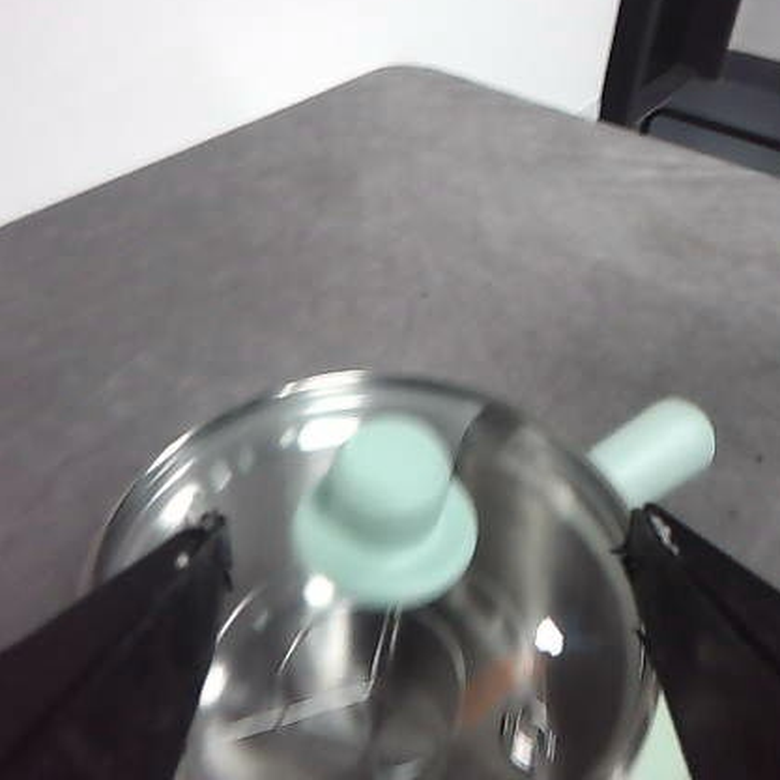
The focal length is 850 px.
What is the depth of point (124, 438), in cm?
47.0
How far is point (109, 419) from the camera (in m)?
0.48
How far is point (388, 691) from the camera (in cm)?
28.7
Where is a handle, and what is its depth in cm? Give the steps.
Pixel: (664, 444)
Edge pixels: (634, 417), (680, 483)
Span in the image = sqrt((680 - 634)**2 + (483 - 417)**2) = 80 px
Real span ~ 3.1 cm
Depth = focal length * real span / span in the image = 850 * 3.1 / 80 = 32.9 cm
